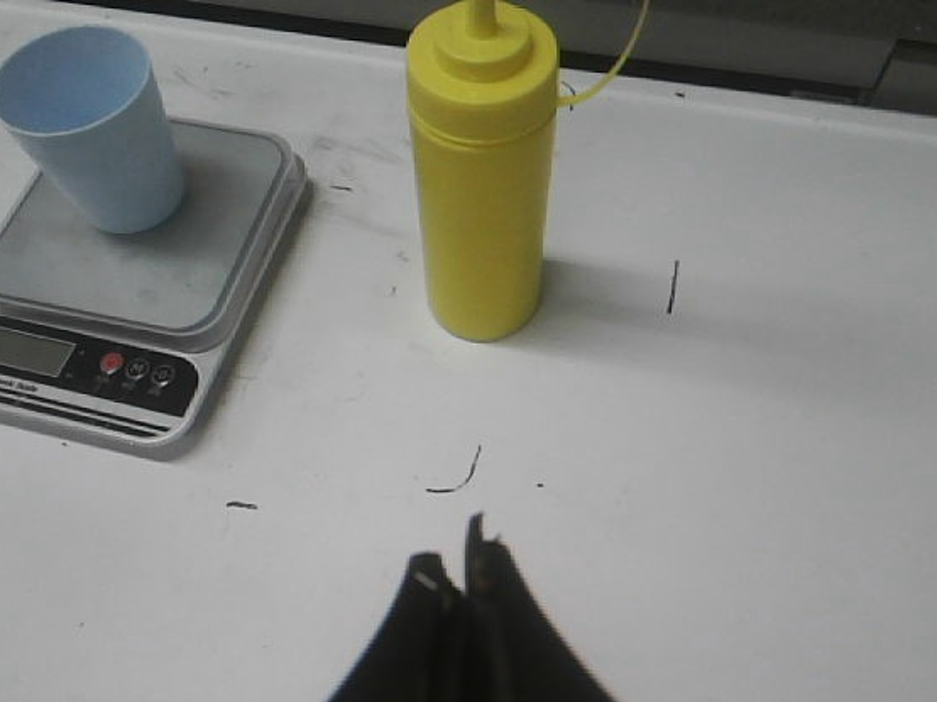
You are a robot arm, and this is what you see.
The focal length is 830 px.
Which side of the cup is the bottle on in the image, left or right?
right
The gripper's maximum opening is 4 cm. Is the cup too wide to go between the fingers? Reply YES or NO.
YES
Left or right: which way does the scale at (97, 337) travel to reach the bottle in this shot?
right
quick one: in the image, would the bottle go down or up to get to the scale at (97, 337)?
down
